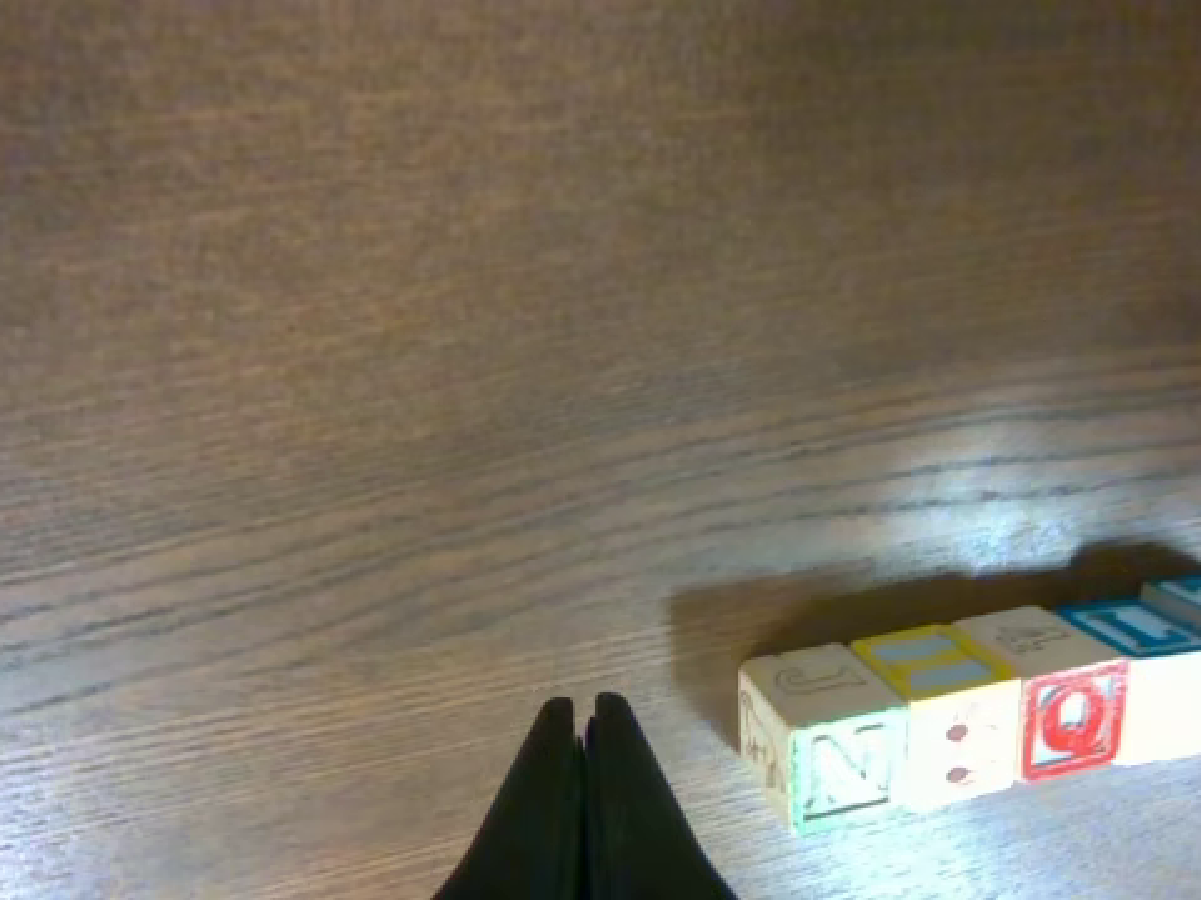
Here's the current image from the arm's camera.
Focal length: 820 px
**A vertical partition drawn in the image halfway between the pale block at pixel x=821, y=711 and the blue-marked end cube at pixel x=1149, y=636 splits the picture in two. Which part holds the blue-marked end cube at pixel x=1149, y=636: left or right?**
right

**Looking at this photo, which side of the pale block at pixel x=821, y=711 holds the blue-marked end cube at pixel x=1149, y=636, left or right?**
right

